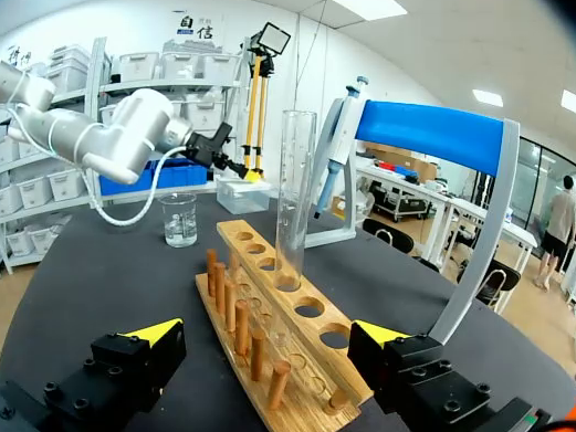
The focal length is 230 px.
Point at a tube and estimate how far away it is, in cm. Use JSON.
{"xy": [300, 124], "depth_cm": 11.7}
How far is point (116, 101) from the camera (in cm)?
141.1
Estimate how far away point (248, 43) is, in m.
1.319
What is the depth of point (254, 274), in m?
0.192
